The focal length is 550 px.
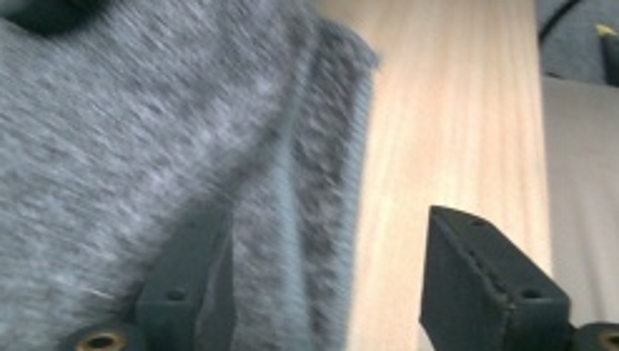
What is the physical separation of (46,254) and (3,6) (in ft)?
0.27

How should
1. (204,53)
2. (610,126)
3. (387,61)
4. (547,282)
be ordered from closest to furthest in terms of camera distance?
(547,282) → (204,53) → (387,61) → (610,126)

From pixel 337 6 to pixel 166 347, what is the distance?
0.556 ft

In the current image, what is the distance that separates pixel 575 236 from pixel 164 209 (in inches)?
8.66

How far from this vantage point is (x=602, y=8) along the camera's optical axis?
1476 millimetres

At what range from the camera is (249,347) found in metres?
0.10

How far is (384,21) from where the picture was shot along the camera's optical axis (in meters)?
0.21

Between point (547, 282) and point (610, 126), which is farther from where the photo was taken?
point (610, 126)

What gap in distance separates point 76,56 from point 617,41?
4.922 ft

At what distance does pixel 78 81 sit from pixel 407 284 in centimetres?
10.7

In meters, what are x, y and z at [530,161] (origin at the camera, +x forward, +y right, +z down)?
(0.183, 0.072, -0.004)

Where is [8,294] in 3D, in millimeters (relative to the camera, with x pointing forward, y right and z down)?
(95, -55, 22)

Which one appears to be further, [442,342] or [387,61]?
[387,61]

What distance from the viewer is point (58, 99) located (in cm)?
14.5

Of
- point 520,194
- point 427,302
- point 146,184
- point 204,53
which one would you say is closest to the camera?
point 427,302

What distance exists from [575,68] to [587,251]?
119.0 cm

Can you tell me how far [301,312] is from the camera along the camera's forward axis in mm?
112

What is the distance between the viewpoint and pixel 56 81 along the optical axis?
0.15 m

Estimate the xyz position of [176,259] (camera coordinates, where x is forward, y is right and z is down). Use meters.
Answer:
(0.081, -0.020, 0.013)

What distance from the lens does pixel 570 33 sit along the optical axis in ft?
4.58

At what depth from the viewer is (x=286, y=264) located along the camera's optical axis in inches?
4.65

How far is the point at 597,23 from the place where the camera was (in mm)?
1435

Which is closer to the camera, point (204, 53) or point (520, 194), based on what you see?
point (204, 53)
